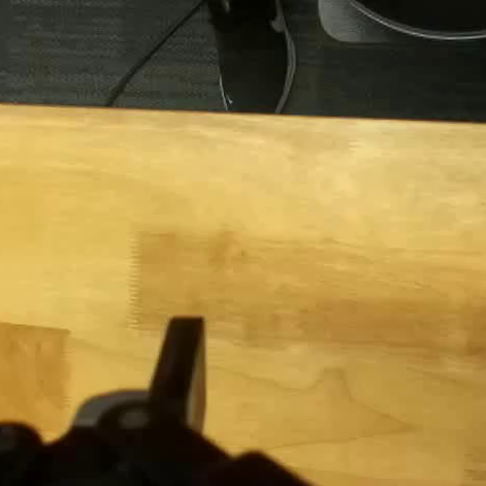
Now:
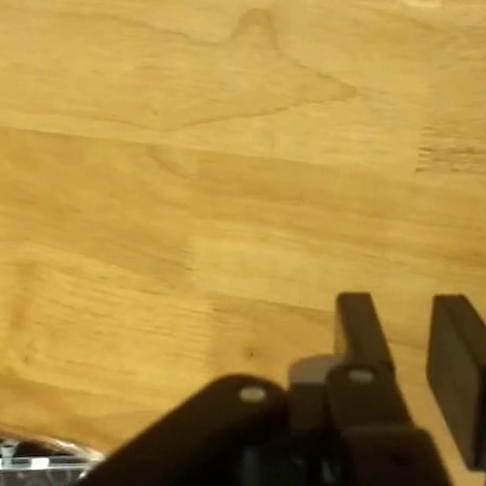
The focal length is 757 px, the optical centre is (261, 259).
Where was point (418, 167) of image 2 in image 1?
[463, 483]
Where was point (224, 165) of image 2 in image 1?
[307, 477]
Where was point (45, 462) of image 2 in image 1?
out of view
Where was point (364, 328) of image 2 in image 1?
on the gripper
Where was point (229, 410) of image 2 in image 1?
on the gripper
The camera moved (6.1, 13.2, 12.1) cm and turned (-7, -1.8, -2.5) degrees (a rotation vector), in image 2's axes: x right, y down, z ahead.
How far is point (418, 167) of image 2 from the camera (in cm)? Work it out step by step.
In image 1: (463, 483)
Lens distortion: small
With the camera's turn undone = (463, 483) rotated by (7, 1.8, 2.5) degrees = (475, 396)
Disparity in y = 396 - 167 = 229 px
Pixels from centre = 396 - 259 = 137 px
Depth = (focal length × move down - pixels from centre × move ahead) / disparity = (757 × 13.2 - 137 × 12.1) / 229 = (9992.4 - 1657.7) / 229 = 8334.7 / 229 = 36.4 cm
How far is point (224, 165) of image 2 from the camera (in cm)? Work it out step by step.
In image 1: (307, 477)
Lens distortion: small
With the camera's turn undone = (307, 477) rotated by (7, 1.8, 2.5) degrees = (322, 382)
Disparity in y = 382 - 165 = 217 px
Pixels from centre = 382 - 259 = 123 px
Depth = (focal length × move down - pixels from centre × move ahead) / disparity = (757 × 13.2 - 123 × 12.1) / 217 = (9992.4 - 1488.3) / 217 = 8504.1 / 217 = 39.2 cm
